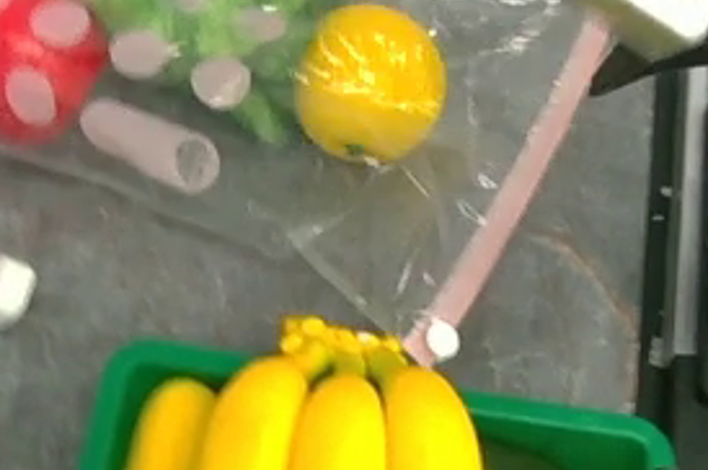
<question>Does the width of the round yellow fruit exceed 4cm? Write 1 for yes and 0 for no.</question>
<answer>1</answer>
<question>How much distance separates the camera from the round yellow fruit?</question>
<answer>49.2cm</answer>
